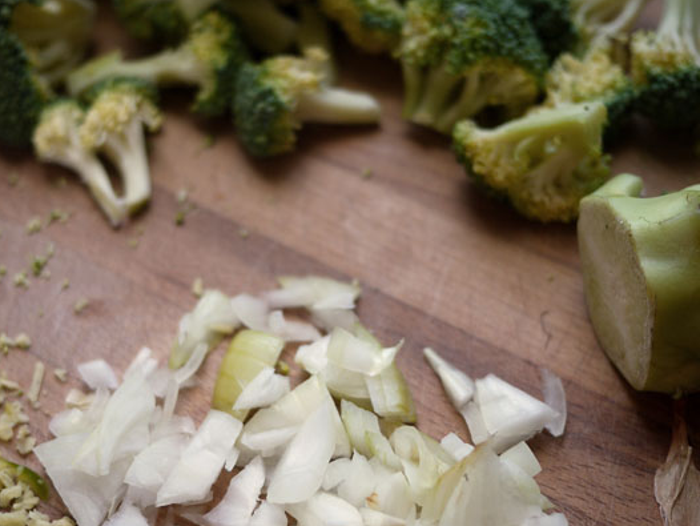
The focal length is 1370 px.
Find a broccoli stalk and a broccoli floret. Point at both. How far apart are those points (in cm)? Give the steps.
Broccoli stalk: pixel (178, 65), depth ≈ 28.9 cm
Broccoli floret: pixel (16, 31), depth ≈ 28.8 cm
Gap across the image ≈ 3.5 cm
Depth gap = 28.9 - 28.8 = 0.1 cm
Total distance = √(gap across the image² + depth gap²) = √(3.5² + 0.1²) = 3.5 cm
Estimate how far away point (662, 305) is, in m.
0.24
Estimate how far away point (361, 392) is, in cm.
25.0
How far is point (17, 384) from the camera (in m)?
0.26
